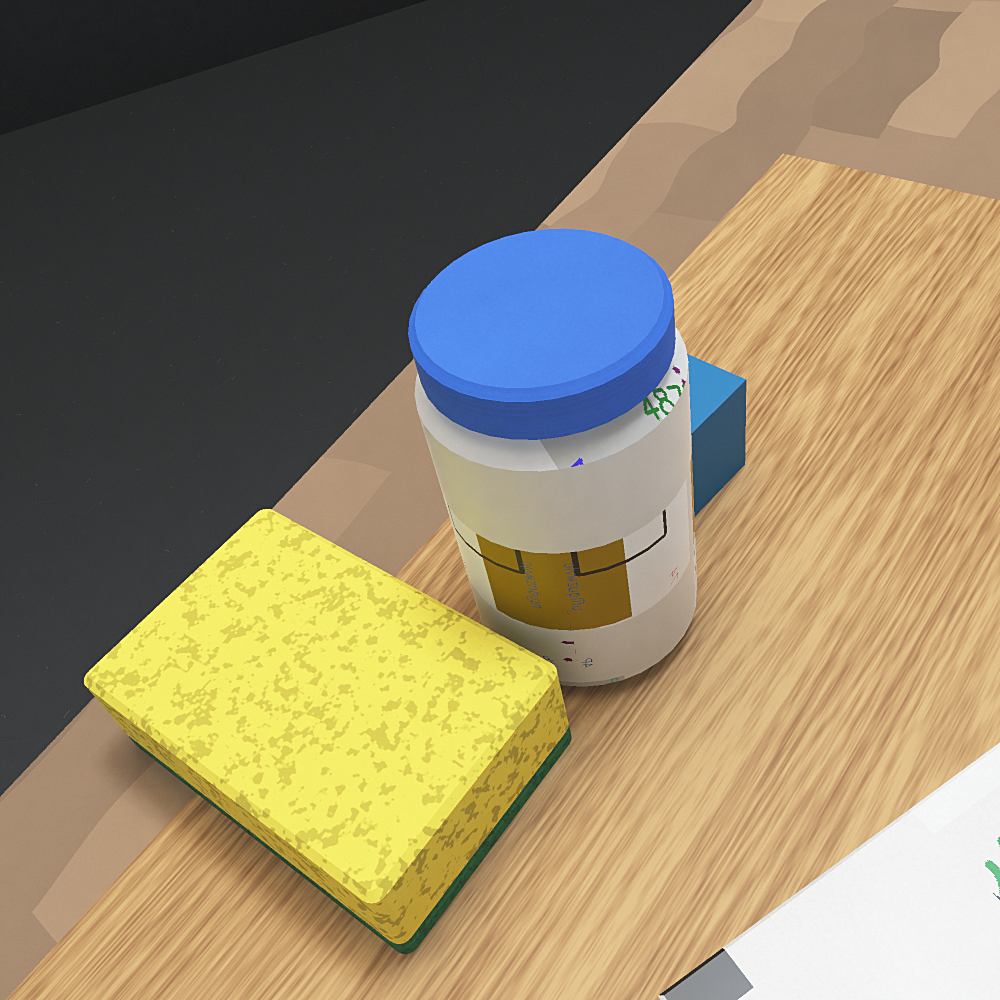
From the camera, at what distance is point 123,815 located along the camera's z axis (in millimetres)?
295

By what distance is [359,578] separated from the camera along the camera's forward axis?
29.0 centimetres

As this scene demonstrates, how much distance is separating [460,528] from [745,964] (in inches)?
4.65

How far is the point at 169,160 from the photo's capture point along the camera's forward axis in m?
2.252

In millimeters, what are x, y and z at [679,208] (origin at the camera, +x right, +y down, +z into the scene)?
(75, -122, 444)

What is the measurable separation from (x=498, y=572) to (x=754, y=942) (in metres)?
0.104

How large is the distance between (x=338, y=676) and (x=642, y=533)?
0.282 feet

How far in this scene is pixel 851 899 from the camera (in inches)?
7.76

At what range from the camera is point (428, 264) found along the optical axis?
1846mm

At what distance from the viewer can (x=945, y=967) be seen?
187 mm

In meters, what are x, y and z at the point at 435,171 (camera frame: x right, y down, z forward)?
(-0.125, -0.637, 2.048)

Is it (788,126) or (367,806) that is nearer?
(367,806)

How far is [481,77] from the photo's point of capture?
2.273 m

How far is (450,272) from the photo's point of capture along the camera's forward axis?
0.245 m

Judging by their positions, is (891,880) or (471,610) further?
(471,610)

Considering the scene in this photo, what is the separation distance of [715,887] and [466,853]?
2.39 inches

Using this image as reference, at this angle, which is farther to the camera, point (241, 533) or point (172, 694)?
point (241, 533)

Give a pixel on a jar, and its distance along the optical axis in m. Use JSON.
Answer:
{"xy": [564, 446], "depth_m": 0.226}
